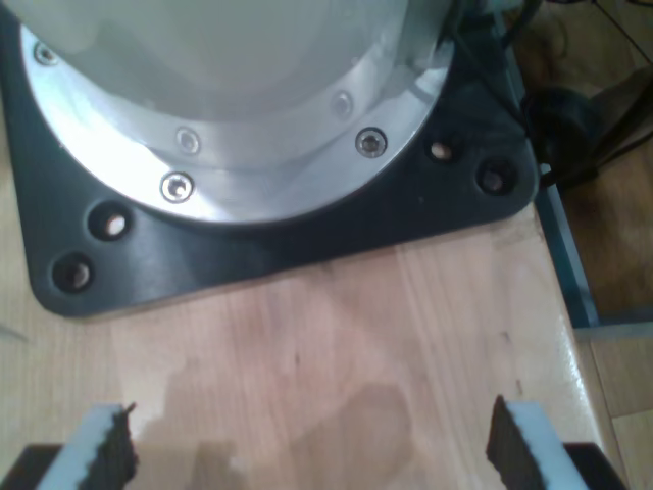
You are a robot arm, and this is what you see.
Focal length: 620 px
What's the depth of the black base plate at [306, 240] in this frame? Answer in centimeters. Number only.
17
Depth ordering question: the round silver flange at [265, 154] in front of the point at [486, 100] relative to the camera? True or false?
True
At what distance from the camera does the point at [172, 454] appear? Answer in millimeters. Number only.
174
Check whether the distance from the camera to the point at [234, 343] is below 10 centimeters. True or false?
False
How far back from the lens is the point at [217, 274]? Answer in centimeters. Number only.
18
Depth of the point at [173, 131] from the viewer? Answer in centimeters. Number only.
12
